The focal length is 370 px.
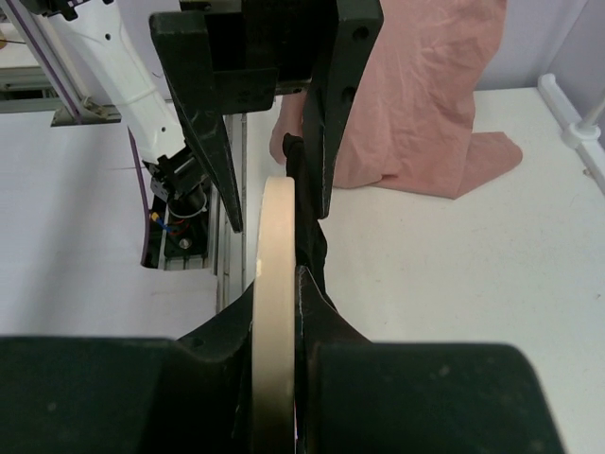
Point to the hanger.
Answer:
(277, 221)

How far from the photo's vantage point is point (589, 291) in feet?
1.818

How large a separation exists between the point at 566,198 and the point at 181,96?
2.348 ft

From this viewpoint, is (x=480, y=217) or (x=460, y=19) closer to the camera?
(x=460, y=19)

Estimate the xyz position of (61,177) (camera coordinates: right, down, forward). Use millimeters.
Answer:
(-460, -105, 699)

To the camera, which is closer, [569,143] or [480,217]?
[480,217]

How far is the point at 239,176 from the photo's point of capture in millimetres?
698

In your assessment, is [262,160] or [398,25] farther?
[262,160]

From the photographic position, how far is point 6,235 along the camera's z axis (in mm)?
626

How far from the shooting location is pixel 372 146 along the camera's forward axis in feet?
1.976

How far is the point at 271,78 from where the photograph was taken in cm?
21.3

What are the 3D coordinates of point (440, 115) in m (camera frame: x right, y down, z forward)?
(0.244, -0.206, 0.649)

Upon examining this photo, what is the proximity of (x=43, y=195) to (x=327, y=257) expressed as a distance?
1.758ft

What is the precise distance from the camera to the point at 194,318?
0.538 meters

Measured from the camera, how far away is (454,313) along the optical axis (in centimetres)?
53.8

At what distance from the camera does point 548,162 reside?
0.706m

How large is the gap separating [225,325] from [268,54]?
15.5cm

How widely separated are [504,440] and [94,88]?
918mm
